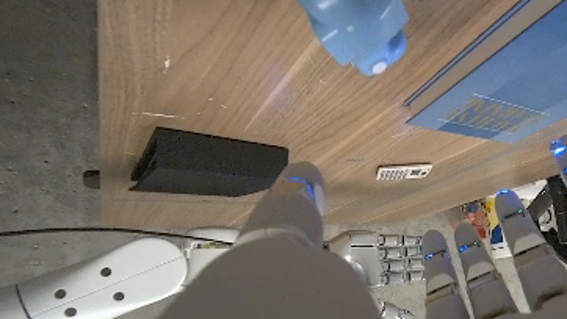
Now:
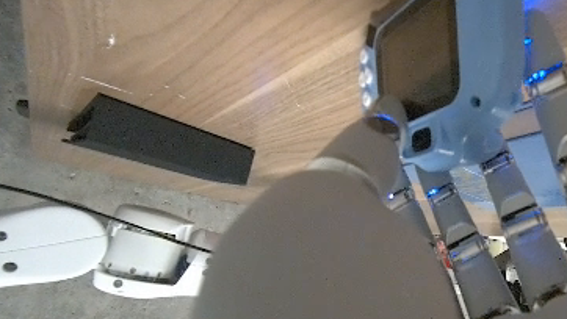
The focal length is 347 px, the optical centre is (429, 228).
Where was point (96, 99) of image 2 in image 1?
[154, 134]
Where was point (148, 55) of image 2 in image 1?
[195, 69]
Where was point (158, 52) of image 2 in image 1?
[204, 62]
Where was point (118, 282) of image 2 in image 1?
hidden
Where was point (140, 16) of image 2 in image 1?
[189, 28]
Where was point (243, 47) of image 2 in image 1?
[271, 31]
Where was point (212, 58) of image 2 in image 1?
[246, 53]
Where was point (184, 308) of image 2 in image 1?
out of view
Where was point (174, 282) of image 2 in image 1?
hidden
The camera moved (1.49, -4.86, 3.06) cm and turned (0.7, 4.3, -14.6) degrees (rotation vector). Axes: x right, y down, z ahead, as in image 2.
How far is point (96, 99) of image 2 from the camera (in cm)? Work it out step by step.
Match in image 1: (154, 134)
Lens distortion: small, but non-square pixels can throw off triangulation
Estimated depth ≈ 27.8 cm
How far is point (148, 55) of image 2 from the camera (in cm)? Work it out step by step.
Match in image 1: (195, 69)
Lens distortion: small, but non-square pixels can throw off triangulation
Estimated depth ≈ 21.1 cm
